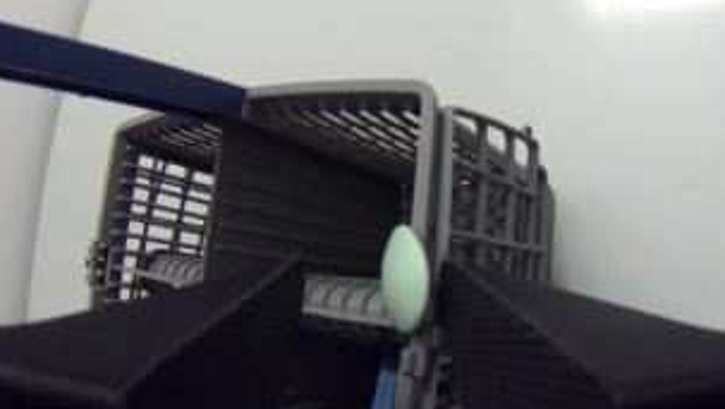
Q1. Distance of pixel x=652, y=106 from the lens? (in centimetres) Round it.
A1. 20

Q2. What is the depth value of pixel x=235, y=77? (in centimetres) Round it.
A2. 35

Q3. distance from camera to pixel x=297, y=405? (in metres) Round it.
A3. 0.19

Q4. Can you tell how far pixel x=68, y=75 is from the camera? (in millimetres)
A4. 111

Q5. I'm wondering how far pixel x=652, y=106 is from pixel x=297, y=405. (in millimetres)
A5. 182

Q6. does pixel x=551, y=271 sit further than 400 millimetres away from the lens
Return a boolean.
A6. False

